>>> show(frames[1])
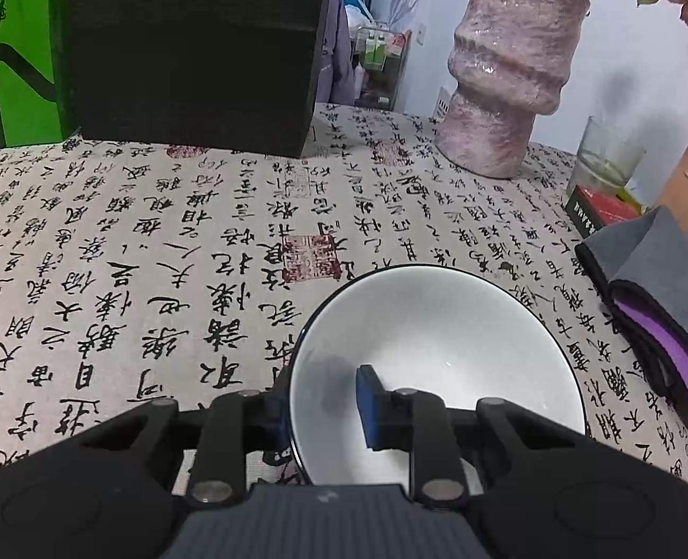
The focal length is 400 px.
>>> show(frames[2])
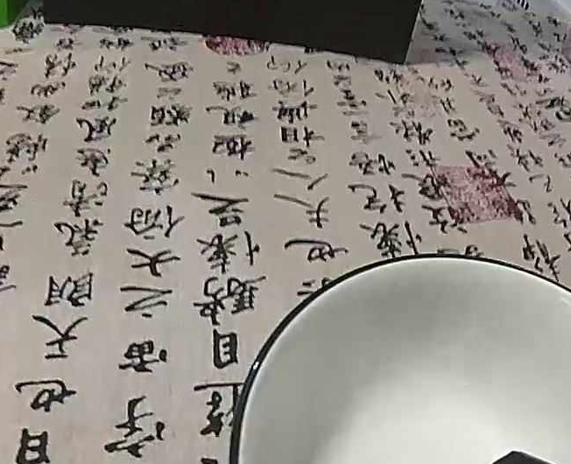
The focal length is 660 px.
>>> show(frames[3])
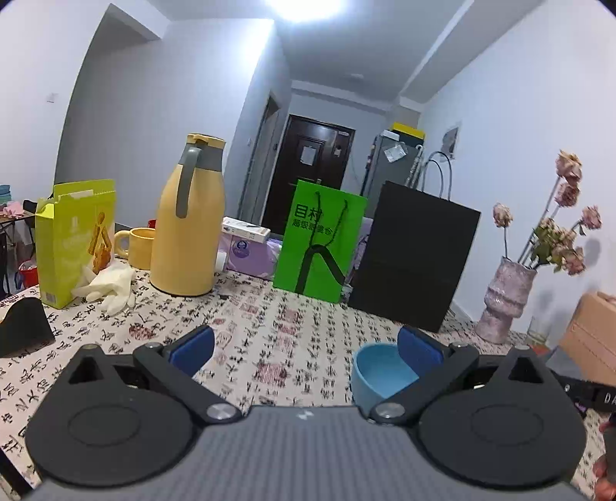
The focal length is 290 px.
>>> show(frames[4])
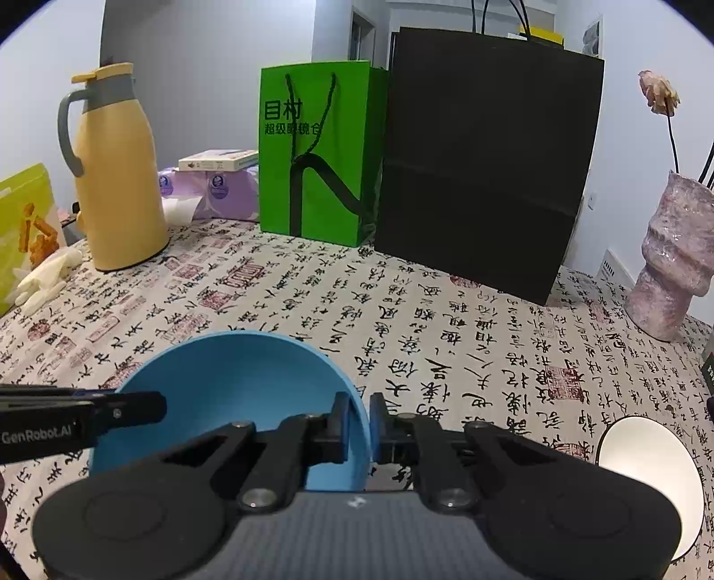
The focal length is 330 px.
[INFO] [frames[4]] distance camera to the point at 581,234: 149.4 cm.
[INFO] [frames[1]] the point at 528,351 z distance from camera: 15.3 cm.
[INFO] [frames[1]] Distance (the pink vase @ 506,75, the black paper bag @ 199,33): 29.8 cm.
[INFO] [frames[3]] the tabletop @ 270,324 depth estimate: 53.5 cm.
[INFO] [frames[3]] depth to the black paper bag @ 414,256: 66.4 cm.
